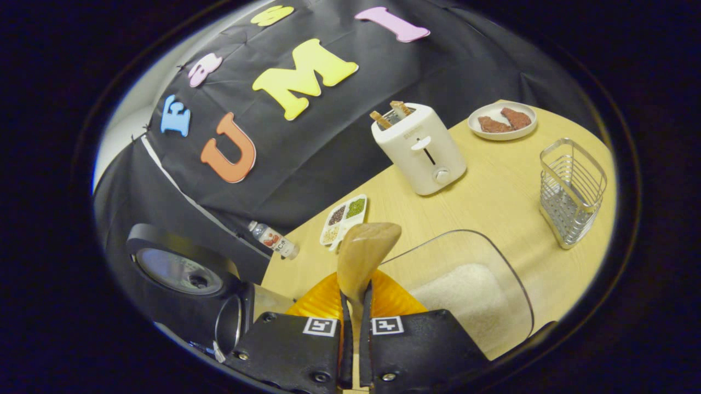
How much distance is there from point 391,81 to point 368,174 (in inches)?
16.20

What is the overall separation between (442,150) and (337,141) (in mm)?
416

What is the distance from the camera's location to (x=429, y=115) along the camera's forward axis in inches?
9.41

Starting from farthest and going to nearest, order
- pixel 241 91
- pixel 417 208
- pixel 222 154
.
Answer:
pixel 222 154 > pixel 241 91 > pixel 417 208

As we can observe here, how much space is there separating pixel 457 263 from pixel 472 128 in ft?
1.259

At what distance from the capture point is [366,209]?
48.1cm

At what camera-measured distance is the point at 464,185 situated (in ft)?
0.974

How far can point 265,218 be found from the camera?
0.782m

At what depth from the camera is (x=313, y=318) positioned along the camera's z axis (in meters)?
0.065

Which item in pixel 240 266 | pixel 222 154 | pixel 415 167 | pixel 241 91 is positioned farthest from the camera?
pixel 240 266

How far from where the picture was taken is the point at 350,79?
0.468m

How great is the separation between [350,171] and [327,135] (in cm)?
17.5

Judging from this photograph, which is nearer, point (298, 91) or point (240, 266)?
point (298, 91)

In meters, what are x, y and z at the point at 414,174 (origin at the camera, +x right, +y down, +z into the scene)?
(0.116, -0.057, 0.309)

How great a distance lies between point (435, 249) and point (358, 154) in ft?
1.566

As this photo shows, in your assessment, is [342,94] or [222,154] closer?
[342,94]

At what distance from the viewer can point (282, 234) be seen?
831mm

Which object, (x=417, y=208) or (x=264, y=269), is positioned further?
(x=264, y=269)

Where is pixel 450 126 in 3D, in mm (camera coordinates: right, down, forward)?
(367, -317, 521)

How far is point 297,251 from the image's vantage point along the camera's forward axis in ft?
1.776

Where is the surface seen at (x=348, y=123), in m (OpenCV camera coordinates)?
(-0.012, -0.309, 0.558)

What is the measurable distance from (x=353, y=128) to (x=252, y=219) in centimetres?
68.1

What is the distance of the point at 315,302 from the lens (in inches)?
3.49
